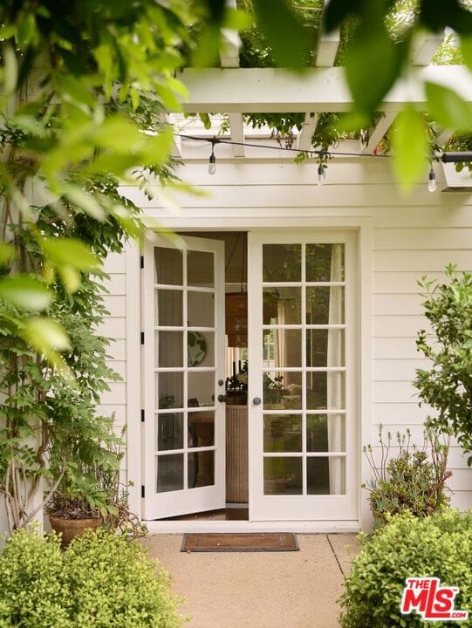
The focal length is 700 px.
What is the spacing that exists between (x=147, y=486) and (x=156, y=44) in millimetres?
4363

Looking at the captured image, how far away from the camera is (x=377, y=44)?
375 mm

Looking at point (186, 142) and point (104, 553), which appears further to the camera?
point (186, 142)

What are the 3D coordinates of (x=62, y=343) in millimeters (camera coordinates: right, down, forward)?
(-103, 17, 417)

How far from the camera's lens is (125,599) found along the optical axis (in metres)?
2.30

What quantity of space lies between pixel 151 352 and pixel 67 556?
2.39m

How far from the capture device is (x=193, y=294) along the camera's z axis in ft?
16.9

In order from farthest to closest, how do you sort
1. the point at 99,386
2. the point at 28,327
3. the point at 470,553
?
the point at 99,386, the point at 470,553, the point at 28,327

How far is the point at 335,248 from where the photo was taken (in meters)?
4.94

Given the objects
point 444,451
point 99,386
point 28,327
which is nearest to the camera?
point 28,327

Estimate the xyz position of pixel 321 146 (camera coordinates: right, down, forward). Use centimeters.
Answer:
(56, -109, 461)

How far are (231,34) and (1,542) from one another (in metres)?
2.56

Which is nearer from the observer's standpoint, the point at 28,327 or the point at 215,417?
the point at 28,327

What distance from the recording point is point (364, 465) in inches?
186

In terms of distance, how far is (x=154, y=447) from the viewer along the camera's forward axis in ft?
16.0

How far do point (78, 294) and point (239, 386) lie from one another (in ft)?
11.0

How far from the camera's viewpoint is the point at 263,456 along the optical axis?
4926 mm

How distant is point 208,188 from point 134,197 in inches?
20.0

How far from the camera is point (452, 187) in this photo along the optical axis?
4621mm

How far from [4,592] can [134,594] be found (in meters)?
0.46

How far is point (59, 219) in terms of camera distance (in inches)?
106

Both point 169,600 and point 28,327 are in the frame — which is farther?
point 169,600

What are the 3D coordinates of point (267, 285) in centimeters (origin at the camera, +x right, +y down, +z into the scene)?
(22, -20, 496)
